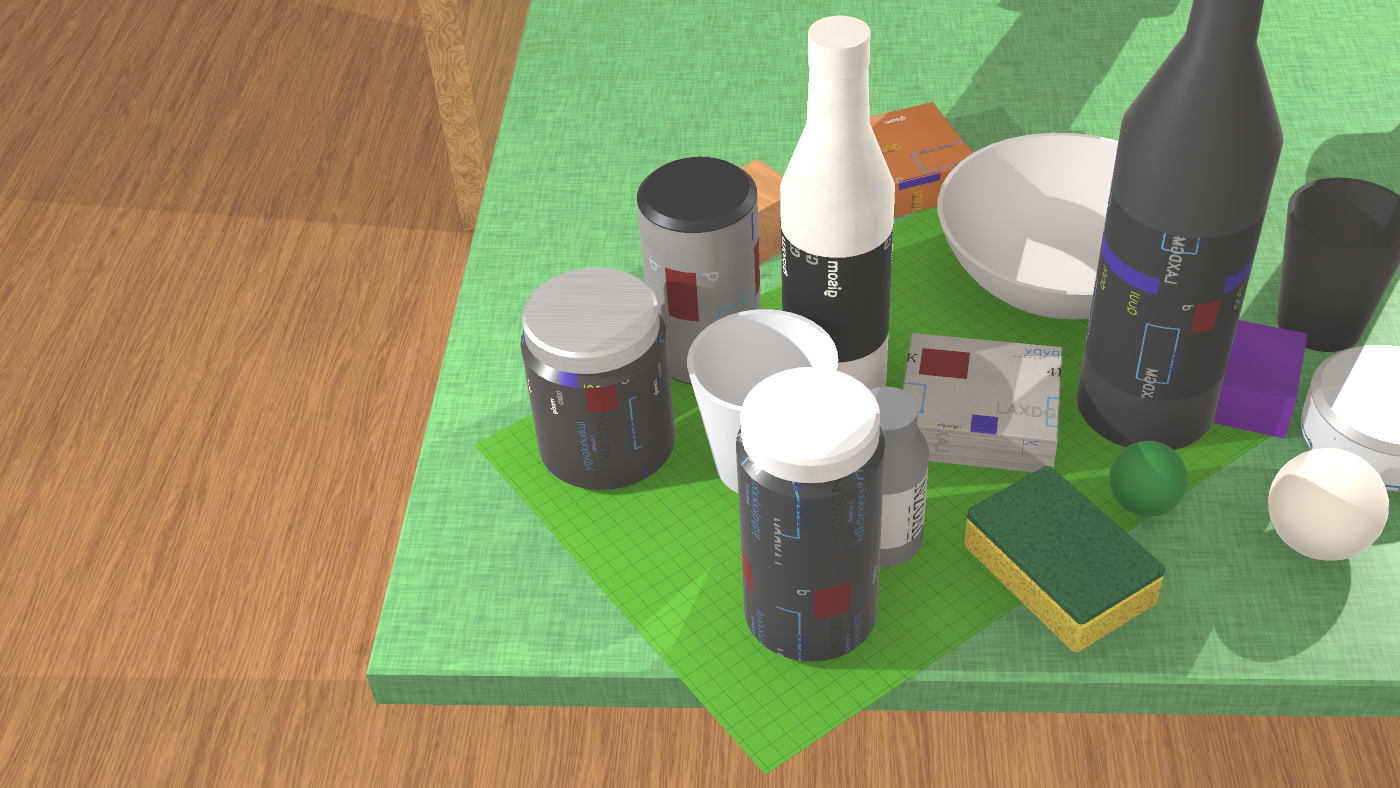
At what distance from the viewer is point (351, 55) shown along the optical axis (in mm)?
2477

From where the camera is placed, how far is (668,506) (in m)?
0.852

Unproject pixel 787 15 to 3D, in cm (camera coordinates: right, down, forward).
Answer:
(6.8, -29.2, 120.8)

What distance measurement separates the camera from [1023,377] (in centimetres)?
86.9

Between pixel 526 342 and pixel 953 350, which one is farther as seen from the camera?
pixel 953 350

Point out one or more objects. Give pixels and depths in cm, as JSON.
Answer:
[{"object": "sponge", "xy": [1063, 558], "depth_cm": 77.5}, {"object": "can", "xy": [699, 247], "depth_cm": 84.0}]

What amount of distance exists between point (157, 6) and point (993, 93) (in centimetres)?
191.9

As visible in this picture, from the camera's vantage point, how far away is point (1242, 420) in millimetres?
867

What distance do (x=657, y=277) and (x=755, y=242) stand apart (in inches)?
2.27

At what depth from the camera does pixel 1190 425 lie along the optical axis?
852 millimetres

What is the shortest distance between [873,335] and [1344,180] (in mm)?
288

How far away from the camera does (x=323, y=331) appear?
200.5 centimetres

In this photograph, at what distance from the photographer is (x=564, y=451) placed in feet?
2.759

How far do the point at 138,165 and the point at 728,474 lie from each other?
1.711m

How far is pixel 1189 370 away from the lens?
2.690 ft

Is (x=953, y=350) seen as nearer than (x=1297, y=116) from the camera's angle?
Yes

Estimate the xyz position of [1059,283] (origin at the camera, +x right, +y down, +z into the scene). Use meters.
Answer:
(0.221, -0.068, 0.961)

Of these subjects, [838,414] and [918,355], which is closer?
[838,414]
